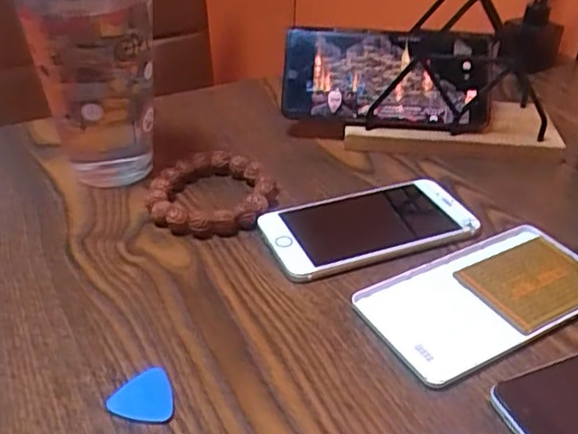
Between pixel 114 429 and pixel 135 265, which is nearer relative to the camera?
pixel 114 429

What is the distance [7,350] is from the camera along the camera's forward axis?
30.9cm

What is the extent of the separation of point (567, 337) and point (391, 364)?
0.099 meters

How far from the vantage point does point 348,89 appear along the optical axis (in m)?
0.483

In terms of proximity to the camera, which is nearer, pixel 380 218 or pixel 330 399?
pixel 330 399

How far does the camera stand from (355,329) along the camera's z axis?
327 millimetres

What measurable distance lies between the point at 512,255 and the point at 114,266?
0.798ft

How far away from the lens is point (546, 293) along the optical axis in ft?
1.138

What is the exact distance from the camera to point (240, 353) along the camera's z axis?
31.0 cm

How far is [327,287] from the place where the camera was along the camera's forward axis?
355 mm

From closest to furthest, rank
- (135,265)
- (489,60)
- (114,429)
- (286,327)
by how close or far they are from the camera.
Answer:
(114,429), (286,327), (135,265), (489,60)

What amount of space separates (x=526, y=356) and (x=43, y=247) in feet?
0.931

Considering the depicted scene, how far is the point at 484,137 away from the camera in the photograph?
487 mm

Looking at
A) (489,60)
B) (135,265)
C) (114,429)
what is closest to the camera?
(114,429)

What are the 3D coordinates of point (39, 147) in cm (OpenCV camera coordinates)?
(-19.5, -5.4, 47.7)

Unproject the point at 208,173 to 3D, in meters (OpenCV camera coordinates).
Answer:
(-0.058, -0.032, 0.442)

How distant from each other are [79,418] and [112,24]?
9.03 inches

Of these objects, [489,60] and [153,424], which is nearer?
[153,424]

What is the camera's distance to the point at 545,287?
0.351 m

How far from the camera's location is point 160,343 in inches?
12.40

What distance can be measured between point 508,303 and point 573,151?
0.195 metres

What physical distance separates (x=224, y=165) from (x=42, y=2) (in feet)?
0.512

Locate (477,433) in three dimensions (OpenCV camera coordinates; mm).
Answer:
(85, 97, 275)
